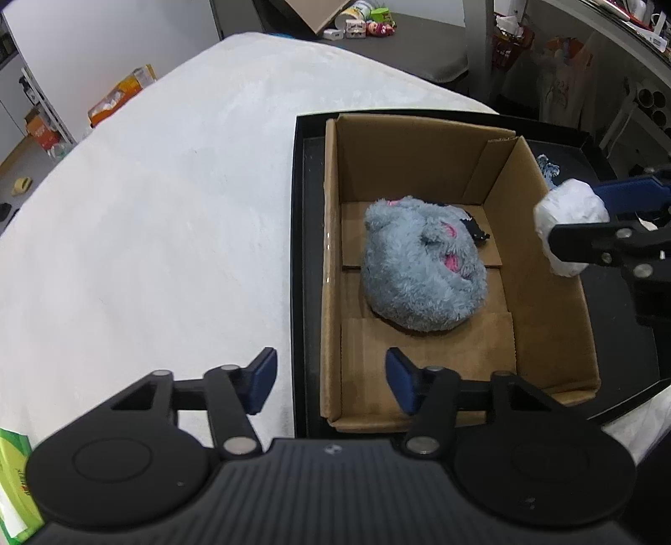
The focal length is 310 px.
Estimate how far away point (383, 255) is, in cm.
19.3
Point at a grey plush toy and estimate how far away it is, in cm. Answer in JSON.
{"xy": [420, 277], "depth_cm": 17.9}
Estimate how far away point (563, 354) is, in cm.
15.6
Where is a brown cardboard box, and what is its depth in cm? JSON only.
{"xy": [420, 159], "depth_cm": 23.5}
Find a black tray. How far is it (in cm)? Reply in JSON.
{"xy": [306, 252], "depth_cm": 26.9}
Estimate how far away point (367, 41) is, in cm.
53.8
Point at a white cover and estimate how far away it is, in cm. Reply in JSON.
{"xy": [168, 210], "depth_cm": 30.7}
